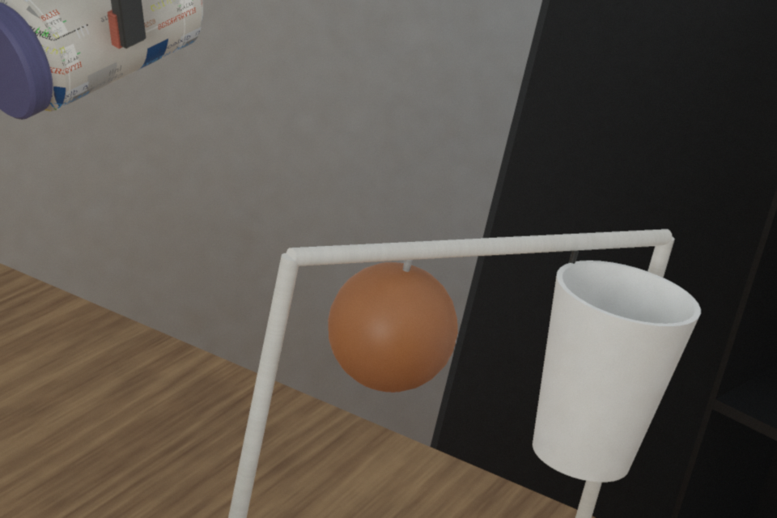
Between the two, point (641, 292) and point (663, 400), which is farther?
point (663, 400)

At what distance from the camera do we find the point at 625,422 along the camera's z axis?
2.875 feet

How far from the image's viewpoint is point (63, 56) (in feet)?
2.943

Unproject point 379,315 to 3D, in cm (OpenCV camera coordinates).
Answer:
(-0.5, 2.8, 82.3)

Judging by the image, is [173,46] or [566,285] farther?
[173,46]

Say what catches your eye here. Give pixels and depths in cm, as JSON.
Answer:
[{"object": "cup", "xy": [607, 365], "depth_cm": 85.9}]

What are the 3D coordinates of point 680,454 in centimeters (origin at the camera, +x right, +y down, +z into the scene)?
(39.2, 26.2, 224.8)

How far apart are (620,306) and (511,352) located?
3.678 feet

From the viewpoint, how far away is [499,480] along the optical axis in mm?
1319

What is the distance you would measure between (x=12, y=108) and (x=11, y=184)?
78.57 inches

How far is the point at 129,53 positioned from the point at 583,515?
38.0cm

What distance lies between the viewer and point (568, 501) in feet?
7.195

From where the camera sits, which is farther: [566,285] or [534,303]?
[534,303]

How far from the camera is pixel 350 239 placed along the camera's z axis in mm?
2988

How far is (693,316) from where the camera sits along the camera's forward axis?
2.852ft

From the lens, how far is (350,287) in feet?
2.753

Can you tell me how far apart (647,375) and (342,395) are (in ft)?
7.445

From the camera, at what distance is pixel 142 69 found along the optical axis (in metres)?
2.813
